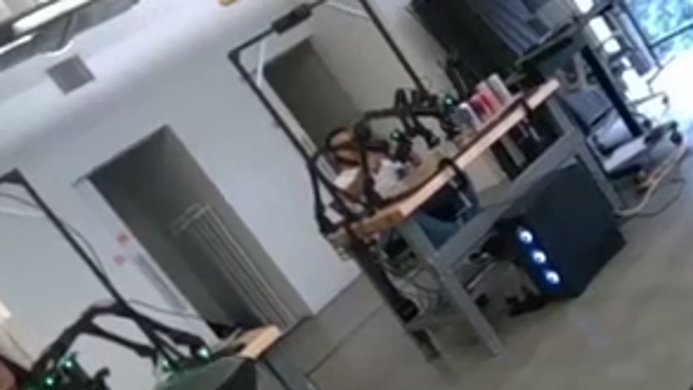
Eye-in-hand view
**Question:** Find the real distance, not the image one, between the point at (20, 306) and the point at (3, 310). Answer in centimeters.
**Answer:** 8 cm

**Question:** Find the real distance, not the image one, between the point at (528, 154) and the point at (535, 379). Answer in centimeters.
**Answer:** 121 cm

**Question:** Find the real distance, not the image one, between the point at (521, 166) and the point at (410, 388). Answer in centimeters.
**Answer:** 123 cm

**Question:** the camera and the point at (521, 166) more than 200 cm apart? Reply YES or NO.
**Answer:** YES

